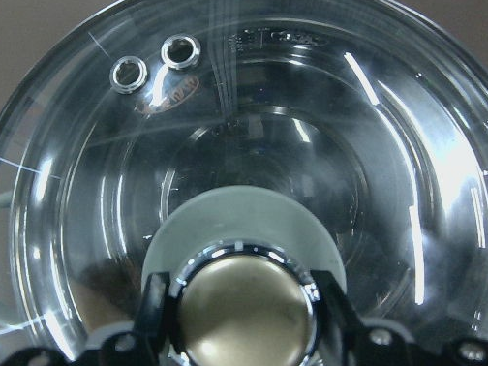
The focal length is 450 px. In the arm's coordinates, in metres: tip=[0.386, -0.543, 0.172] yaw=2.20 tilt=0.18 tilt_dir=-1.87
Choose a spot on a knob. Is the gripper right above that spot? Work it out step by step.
Knob: pixel (243, 310)
Where the gripper would land: (238, 296)
Offset right in the picture ~ 0.002 m
Offset up in the picture ~ 0.005 m (measured parallel to the ground, though from here the point appears below the landing spot)
Picture right, in the arm's axes = (cos(yaw), sin(yaw)) = (cos(2.20), sin(2.20)) = (-0.589, 0.808)
Picture up, in the arm's axes = (-sin(yaw), cos(yaw)) = (-0.808, -0.589)
Move = offset right * picture right + offset up * picture up = 0.002 * (-0.589, 0.808) + 0.005 * (-0.808, -0.589) = (-0.005, -0.001) m
Target = tip + move = (0.386, -0.543) + (-0.005, -0.001) = (0.381, -0.544) m
Distance to move = sqrt((-0.005)**2 + (-0.001)**2) = 0.005 m
Lined up (within 0.02 m)? 0.005 < 0.02, so yes
